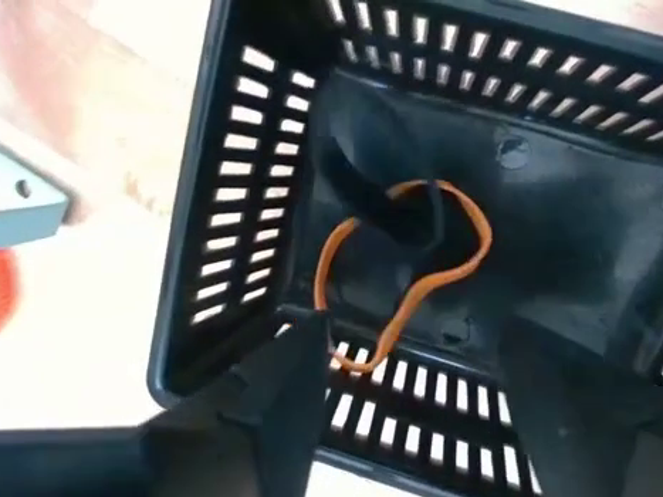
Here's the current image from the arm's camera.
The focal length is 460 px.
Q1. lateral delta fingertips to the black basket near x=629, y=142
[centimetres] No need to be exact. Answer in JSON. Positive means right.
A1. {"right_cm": 6}

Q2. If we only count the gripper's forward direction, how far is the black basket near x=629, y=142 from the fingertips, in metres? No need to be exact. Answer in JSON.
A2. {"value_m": 0.04}

